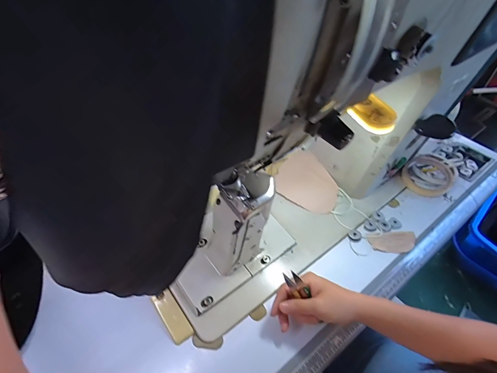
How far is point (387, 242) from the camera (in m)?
0.523
